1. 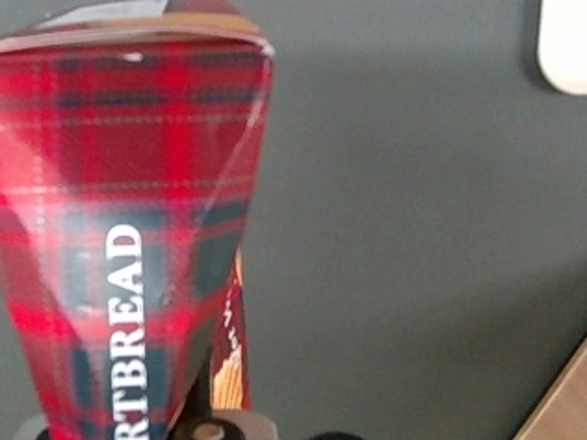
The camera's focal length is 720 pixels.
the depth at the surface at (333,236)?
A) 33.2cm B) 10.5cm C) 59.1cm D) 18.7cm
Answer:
C
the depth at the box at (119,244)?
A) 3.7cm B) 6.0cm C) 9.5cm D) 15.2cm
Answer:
C
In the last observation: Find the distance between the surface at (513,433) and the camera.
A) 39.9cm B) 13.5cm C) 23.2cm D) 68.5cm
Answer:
D
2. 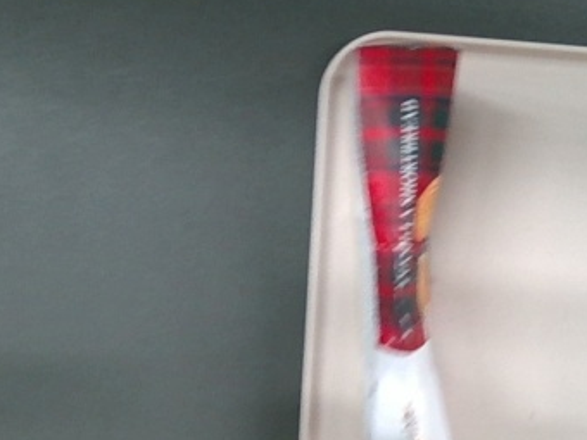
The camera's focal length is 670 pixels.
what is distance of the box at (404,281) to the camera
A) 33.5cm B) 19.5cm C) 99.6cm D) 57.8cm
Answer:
A
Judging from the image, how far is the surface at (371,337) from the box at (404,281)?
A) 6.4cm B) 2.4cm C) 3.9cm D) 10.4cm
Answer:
C
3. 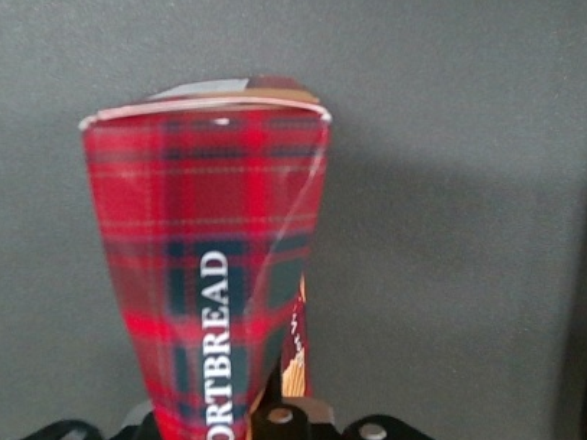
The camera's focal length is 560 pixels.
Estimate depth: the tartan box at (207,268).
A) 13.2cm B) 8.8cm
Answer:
B
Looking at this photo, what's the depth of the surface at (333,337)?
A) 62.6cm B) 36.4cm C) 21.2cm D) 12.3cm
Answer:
C
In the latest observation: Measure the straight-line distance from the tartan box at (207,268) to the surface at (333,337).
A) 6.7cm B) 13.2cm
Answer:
B
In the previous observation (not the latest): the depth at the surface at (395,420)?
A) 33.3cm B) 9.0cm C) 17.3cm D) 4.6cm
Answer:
A
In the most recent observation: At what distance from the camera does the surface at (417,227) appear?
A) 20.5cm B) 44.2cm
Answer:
A
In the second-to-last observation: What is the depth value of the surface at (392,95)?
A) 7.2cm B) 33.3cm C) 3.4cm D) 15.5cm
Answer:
B
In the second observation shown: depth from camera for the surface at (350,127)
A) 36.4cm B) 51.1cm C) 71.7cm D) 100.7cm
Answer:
A
